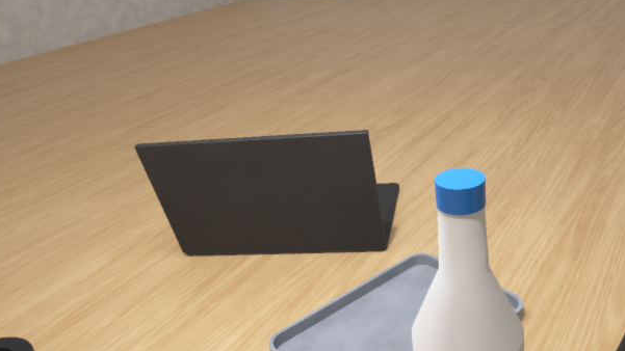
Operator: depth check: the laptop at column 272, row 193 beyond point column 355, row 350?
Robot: Yes
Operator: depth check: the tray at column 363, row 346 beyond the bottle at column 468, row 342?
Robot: Yes
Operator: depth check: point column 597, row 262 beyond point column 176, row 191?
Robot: No
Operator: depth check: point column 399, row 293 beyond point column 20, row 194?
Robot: No
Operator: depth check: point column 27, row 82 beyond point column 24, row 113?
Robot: Yes
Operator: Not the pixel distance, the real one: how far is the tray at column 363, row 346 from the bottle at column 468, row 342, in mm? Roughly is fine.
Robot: 325mm
